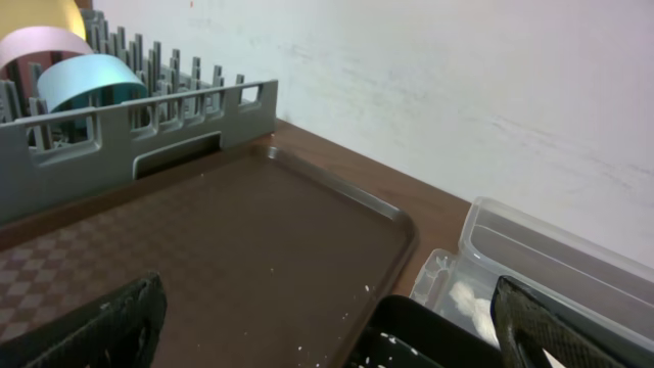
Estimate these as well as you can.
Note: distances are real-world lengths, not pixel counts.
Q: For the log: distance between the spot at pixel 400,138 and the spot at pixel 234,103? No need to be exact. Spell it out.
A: Twenty-nine centimetres.
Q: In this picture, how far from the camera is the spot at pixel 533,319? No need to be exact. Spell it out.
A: Seven centimetres.
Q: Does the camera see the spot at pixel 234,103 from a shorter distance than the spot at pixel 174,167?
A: No.
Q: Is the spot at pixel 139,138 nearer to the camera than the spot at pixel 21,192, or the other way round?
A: The spot at pixel 21,192.
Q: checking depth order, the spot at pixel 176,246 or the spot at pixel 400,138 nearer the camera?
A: The spot at pixel 176,246.
